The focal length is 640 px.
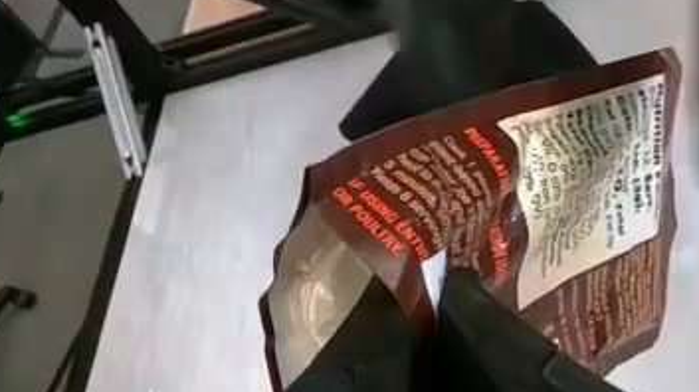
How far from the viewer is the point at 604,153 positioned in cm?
13.5

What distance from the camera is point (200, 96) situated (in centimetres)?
69.2

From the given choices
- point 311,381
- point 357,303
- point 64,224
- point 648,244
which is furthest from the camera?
point 64,224

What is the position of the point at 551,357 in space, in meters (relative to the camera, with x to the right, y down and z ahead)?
(0.023, 0.018, 0.073)

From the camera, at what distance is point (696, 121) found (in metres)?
0.45

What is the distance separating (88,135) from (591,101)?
2.326 ft

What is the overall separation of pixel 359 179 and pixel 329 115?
0.50m

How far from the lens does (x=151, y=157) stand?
661 millimetres

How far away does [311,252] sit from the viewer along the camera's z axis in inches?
3.91

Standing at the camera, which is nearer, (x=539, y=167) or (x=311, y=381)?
(x=311, y=381)

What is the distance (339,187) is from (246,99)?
0.57 m

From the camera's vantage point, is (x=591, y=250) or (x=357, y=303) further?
(x=591, y=250)

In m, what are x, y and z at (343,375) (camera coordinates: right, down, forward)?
(-0.001, 0.019, 0.069)

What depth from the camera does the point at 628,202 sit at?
0.14 m

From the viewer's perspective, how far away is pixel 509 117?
4.64 inches

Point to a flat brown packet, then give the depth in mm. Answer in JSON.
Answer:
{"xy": [482, 226], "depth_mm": 110}

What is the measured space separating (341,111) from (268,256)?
0.509 ft

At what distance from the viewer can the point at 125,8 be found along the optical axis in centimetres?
69.1
